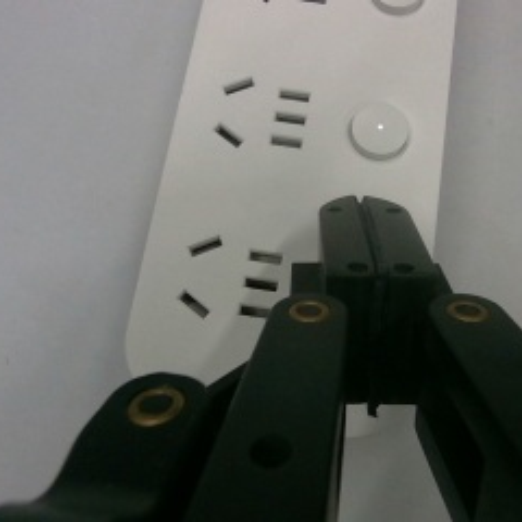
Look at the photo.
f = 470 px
What does the round button @ [379, 127] measure across, in inches?
Answer: 0.6
Distance of the round button @ [379, 127] from the lens, in inches?
Answer: 4.7
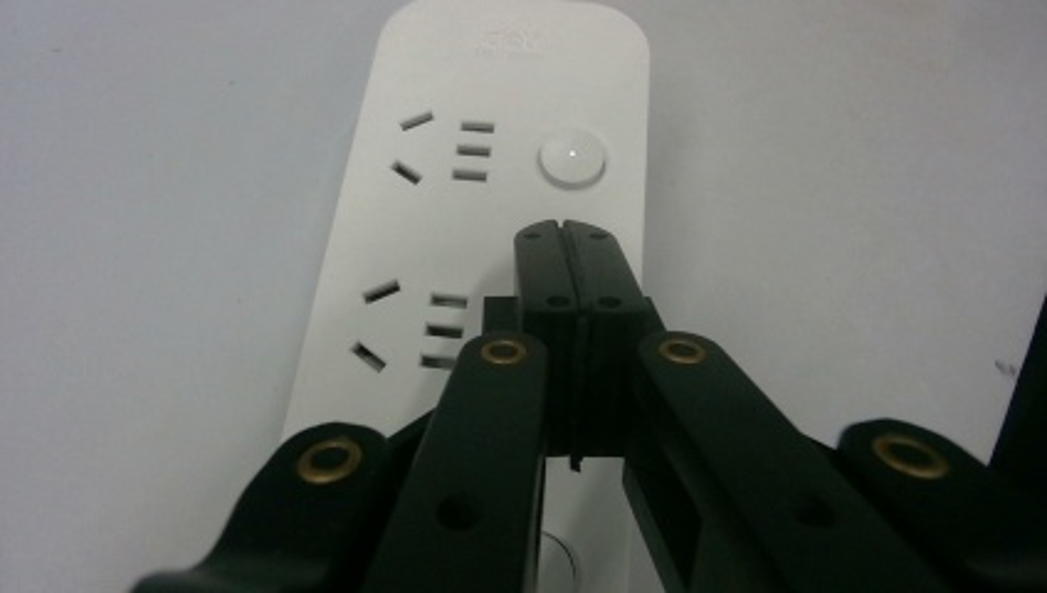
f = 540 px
Distance of the round button from the lens, in inches?
Answer: 4.8
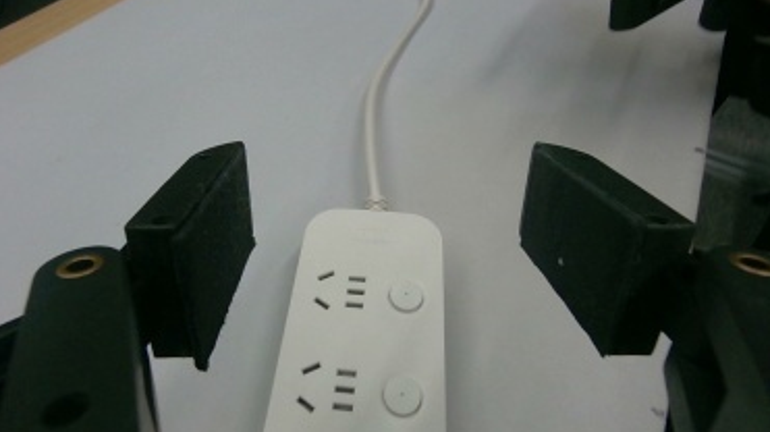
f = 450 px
Distance of the round button @ [401, 395] from the lens, in inches?
Answer: 6.9
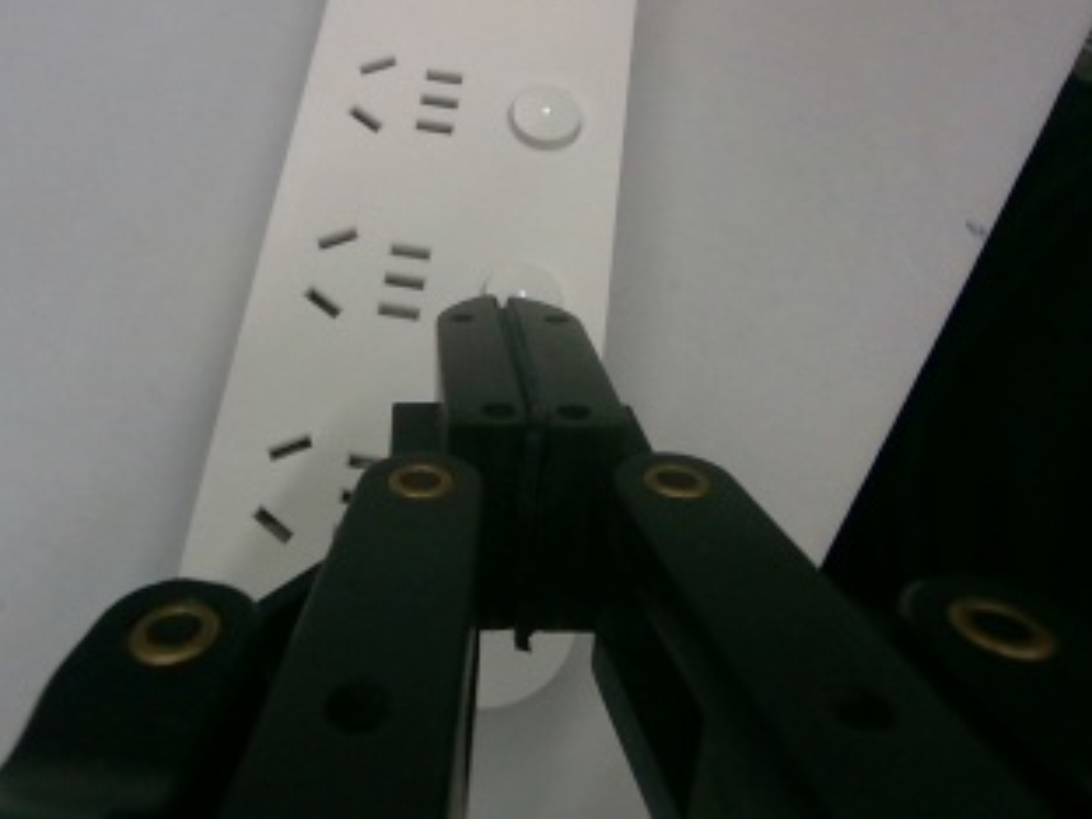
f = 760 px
Distance of the round button @ [544, 110] from the lens, in inches?
Answer: 6.3
